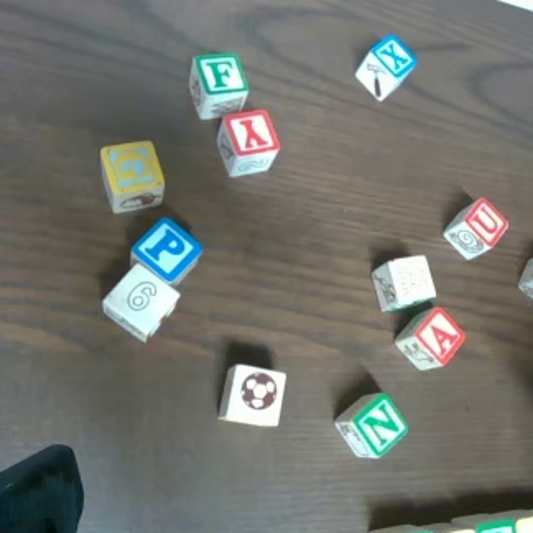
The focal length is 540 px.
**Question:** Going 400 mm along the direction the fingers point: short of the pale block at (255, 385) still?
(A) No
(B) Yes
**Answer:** A

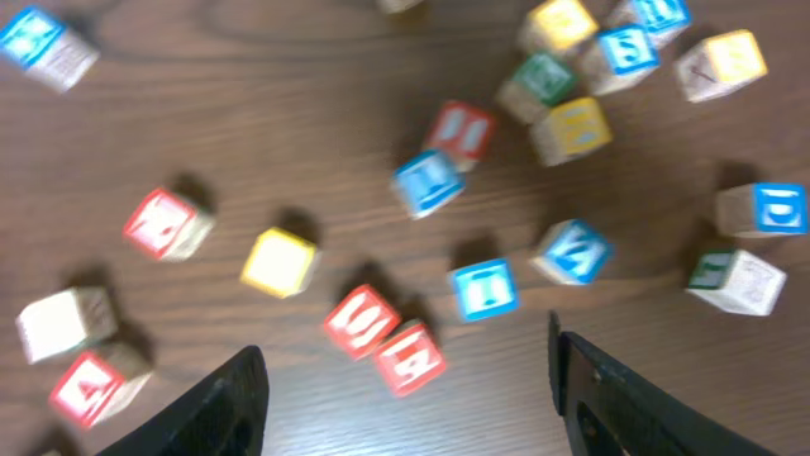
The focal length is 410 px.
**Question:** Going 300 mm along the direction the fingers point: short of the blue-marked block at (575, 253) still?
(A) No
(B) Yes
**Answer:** A

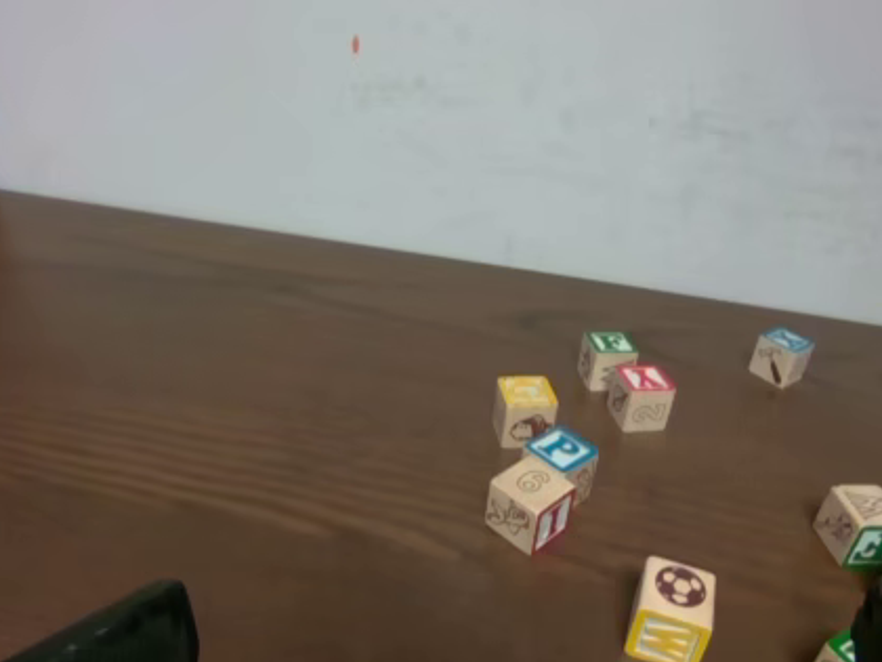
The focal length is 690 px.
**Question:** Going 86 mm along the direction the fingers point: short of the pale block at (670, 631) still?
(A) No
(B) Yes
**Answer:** B

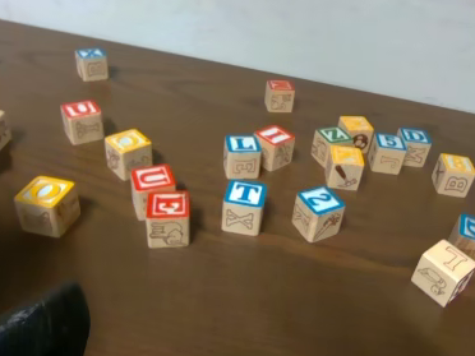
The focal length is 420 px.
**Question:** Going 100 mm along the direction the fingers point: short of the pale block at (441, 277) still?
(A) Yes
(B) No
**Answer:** A

